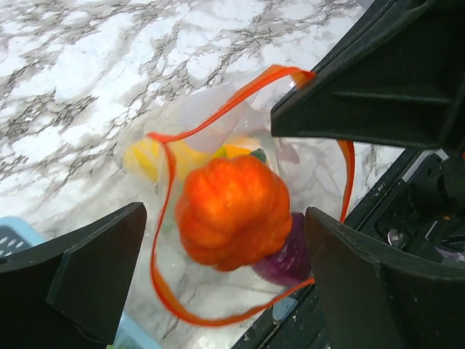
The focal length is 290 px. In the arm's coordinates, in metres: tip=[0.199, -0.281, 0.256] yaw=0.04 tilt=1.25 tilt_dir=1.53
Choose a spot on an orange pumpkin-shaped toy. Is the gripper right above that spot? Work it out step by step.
Orange pumpkin-shaped toy: pixel (233, 217)
Going straight down, the gripper lands at: (217, 220)
Offset right in the image ≈ 0.009 m
Offset up in the image ≈ 0.002 m
Image right, in the arm's axes = (cos(yaw), sin(yaw)) = (cos(0.04), sin(0.04)) = (0.999, 0.040)
Image up, in the arm's axes = (-sin(yaw), cos(yaw)) = (-0.040, 0.999)
Move = offset right × image right + offset up × image up = 0.009 × (0.999, 0.040) + 0.002 × (-0.040, 0.999) = (0.009, 0.002) m
New position = tip + move = (0.199, -0.281) + (0.009, 0.002) = (0.208, -0.279) m
Distance to move = √(0.009² + 0.002²) = 0.009 m
Lined up (within 0.02 m)? 0.009 < 0.02, so yes
